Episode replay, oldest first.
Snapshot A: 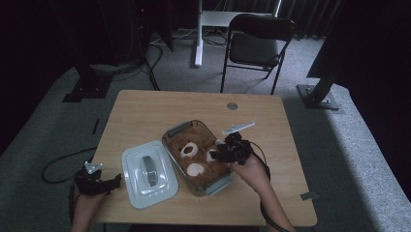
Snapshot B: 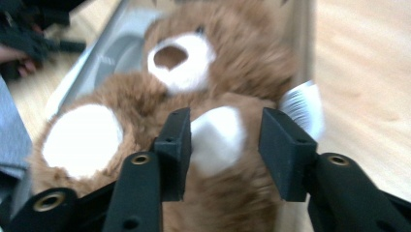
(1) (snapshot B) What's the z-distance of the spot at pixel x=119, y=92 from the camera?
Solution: 16.7 cm
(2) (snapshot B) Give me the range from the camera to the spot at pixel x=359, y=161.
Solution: 21.6 cm
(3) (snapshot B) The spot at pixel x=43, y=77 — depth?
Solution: 36.1 cm
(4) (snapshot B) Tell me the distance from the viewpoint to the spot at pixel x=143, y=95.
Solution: 17.1 cm
